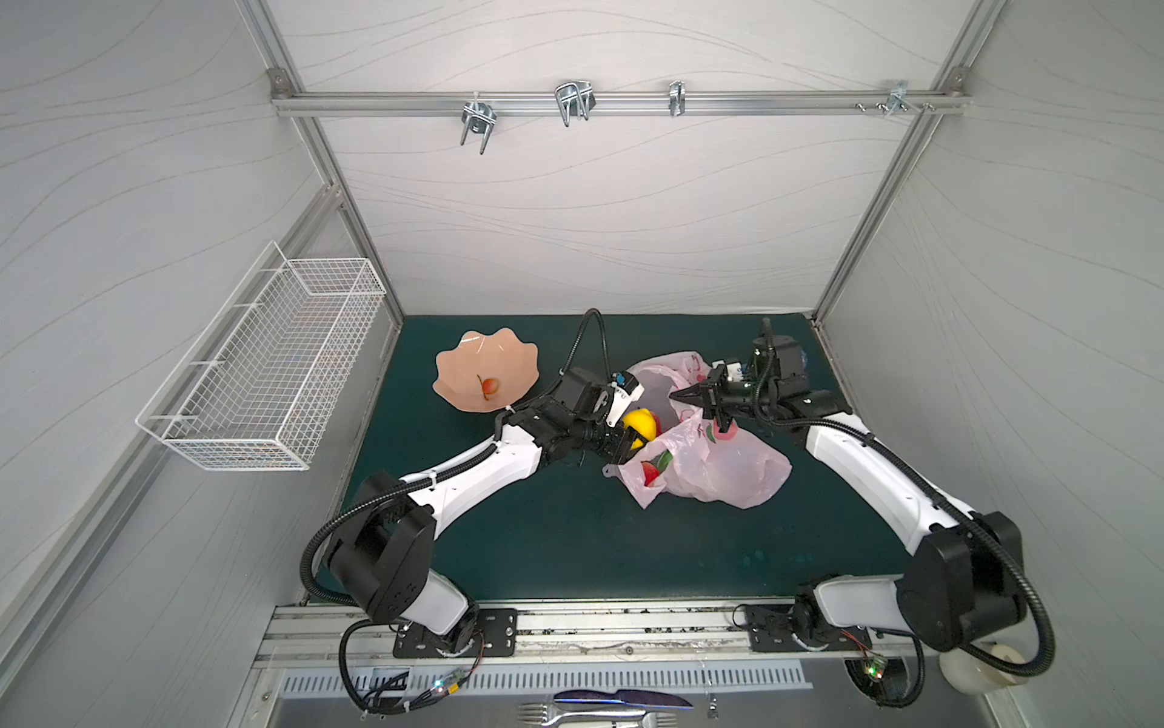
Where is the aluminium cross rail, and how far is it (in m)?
(284, 102), 0.788 m
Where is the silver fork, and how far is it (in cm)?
(542, 713), 67.2 cm
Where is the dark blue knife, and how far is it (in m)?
(628, 697), 0.694 m
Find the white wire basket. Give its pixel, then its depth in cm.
(253, 395), 68.5 cm
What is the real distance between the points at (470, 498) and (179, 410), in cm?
40.9
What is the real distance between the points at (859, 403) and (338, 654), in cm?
120.5
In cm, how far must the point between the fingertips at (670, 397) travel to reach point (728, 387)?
11.3
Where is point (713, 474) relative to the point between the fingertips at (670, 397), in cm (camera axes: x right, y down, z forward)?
6.5, 12.6, -4.5
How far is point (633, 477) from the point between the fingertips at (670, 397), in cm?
15.9
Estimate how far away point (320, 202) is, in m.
0.907
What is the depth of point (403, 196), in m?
0.996
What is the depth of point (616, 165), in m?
0.940
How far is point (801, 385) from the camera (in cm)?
65.2
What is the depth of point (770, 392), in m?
0.650
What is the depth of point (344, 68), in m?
0.807
